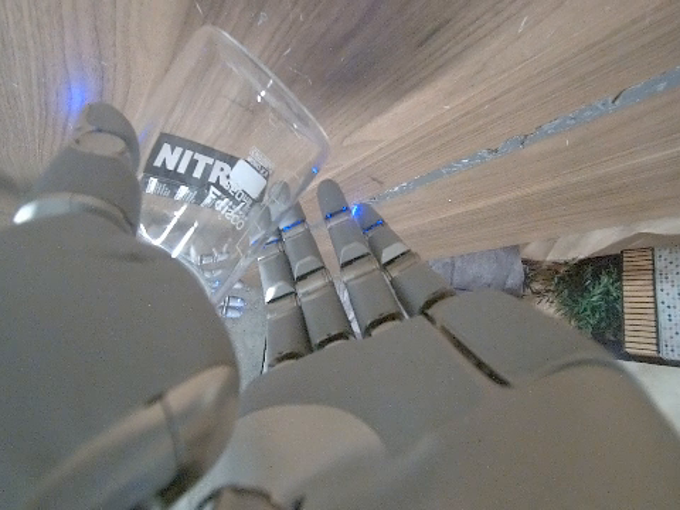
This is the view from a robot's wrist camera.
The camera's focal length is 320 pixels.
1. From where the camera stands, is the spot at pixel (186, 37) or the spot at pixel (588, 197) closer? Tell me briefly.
The spot at pixel (186, 37), I think.
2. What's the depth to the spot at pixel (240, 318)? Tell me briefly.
Roughly 541 mm from the viewpoint.
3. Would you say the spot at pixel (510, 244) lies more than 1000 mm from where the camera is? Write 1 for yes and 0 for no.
0
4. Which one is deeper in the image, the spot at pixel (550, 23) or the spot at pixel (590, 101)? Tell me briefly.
That's the spot at pixel (590, 101).
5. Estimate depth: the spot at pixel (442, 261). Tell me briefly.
The depth is 611 mm.
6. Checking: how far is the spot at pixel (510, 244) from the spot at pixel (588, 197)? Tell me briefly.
Estimated: 157 mm.
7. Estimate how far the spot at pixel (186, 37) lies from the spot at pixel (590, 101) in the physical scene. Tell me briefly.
approx 275 mm
